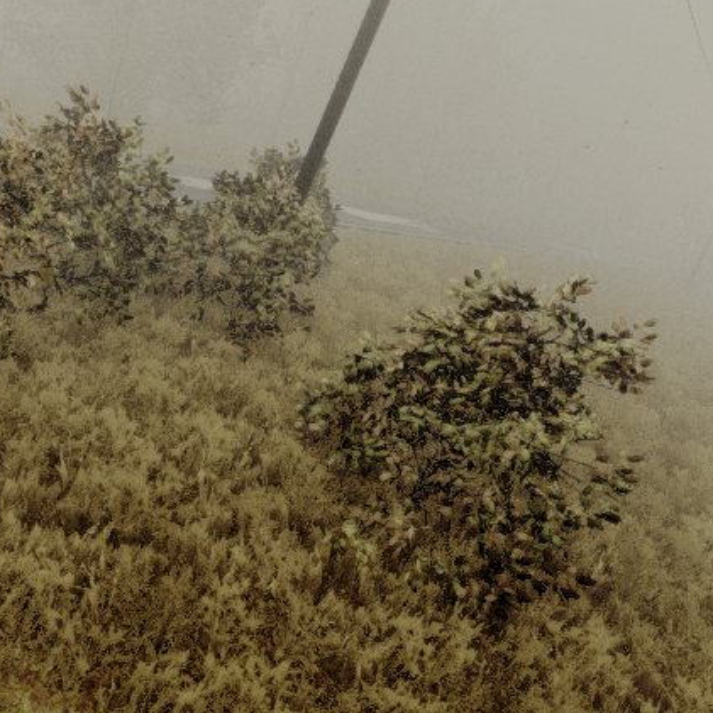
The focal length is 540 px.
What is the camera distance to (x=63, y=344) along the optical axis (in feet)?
21.7

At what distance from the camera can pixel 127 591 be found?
13.3ft

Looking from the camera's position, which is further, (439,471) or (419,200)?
(419,200)

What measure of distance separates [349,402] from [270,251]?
11.0 feet

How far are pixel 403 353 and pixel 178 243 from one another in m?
4.70

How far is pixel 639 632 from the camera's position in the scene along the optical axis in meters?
5.22

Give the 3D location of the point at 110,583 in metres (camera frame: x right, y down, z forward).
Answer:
(-1.82, 1.64, 4.10)

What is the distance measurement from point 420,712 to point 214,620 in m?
1.53

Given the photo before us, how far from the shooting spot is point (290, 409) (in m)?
6.73

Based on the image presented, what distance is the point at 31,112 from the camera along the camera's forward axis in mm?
19352

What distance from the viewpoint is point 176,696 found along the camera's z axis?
11.0 feet

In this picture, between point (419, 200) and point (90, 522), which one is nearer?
point (90, 522)

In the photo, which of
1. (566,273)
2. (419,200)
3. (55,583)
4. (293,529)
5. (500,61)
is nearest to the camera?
(55,583)

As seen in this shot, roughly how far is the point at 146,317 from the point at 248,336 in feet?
4.95

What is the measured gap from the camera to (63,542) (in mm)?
4028

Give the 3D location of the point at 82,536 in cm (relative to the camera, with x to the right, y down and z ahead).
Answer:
(-227, 145, 455)

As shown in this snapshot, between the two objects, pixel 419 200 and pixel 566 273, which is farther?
pixel 419 200

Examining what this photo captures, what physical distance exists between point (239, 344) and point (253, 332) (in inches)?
10.1

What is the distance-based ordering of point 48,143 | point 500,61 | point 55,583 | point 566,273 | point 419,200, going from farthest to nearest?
point 500,61, point 419,200, point 566,273, point 48,143, point 55,583
